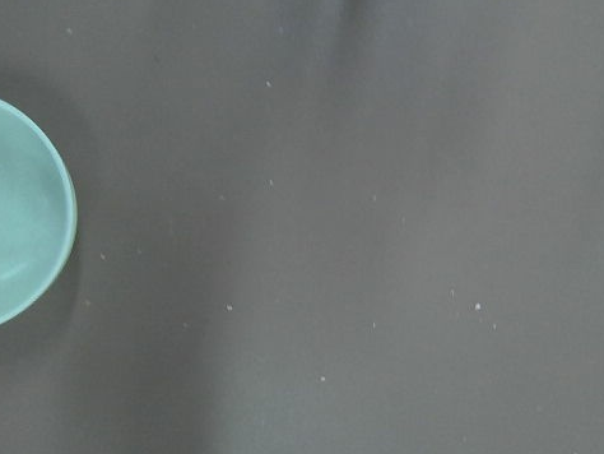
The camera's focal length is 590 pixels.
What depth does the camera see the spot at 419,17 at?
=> 15.7 in, roughly.
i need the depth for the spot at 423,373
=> 15.3 in or so.
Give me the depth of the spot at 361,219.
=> It's about 15.4 in away.
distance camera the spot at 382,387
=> Close to 15.3 in.
